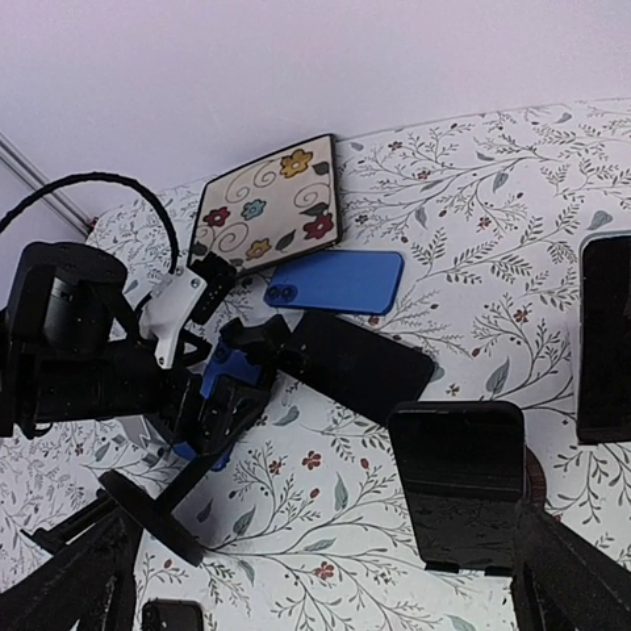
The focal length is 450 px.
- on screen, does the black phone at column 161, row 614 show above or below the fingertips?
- Below
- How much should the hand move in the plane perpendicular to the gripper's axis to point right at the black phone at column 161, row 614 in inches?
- Left: 5.7 in, then down: 12.2 in
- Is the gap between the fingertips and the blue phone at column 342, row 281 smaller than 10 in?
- No
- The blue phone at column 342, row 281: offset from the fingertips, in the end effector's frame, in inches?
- Right: 1.1 in, then down: 3.0 in, then forward: 14.1 in
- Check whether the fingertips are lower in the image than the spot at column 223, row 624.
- No
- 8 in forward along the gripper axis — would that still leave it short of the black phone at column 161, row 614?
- No
